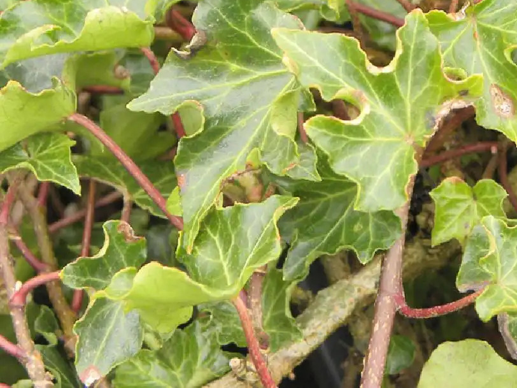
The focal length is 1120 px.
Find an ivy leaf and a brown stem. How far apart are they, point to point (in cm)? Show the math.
Ivy leaf: at (228, 99), depth ~ 29.8 cm
Brown stem: at (84, 241), depth ~ 34.0 cm
Offset in the image plane ~ 6.5 cm
Depth offset = 34.0 - 29.8 = 4.2 cm
Straight-line distance = sqrt(offset in the image plane**2 + depth offset**2) = sqrt(6.5**2 + 4.2**2) = 7.7 cm
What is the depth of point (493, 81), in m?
0.291
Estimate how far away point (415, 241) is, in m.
0.354
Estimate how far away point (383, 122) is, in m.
0.275
